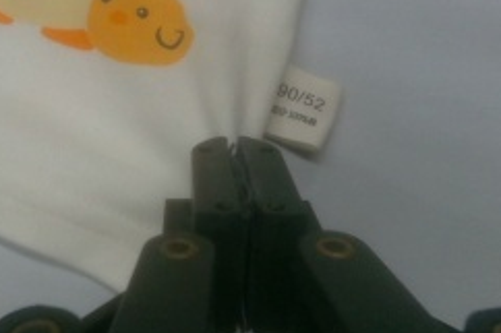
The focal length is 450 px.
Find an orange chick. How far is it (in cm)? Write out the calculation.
Position in the image: (137, 23)
Opposite edges: (89, 40), (184, 10)
Apparent size = sqrt((184 - 89)**2 + (40 - 10)**2) = 100 px
Actual size ~ 3.1 cm
Distance from the camera = focal length * actual size / apparent size = 450 * 3.1 / 100 = 13.9 cm
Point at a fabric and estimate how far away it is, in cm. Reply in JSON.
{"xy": [11, 145], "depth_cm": 12.7}
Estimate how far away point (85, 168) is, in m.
0.12
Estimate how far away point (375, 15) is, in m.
0.15
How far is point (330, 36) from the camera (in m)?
0.15
